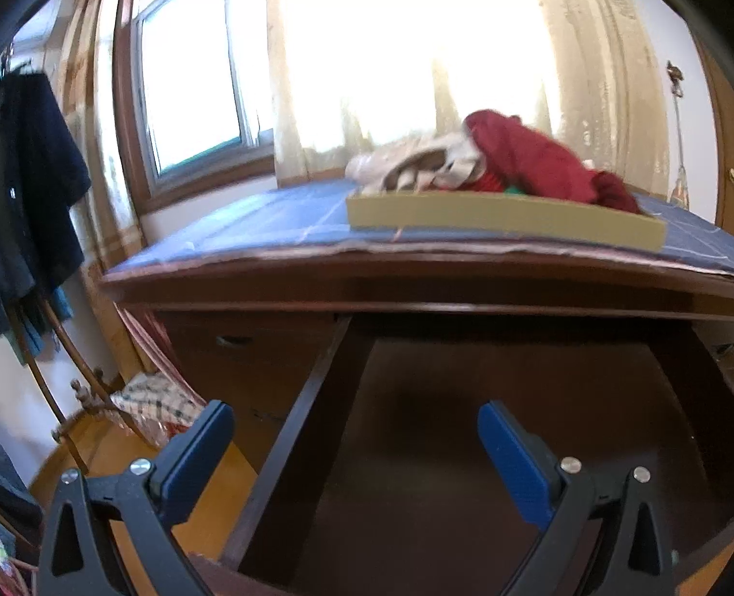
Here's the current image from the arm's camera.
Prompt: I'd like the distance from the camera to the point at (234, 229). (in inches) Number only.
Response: 13.9

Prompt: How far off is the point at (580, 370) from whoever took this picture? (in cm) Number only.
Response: 26.4

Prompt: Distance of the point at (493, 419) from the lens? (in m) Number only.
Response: 0.096

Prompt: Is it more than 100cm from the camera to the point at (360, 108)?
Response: no

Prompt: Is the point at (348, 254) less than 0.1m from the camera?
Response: no

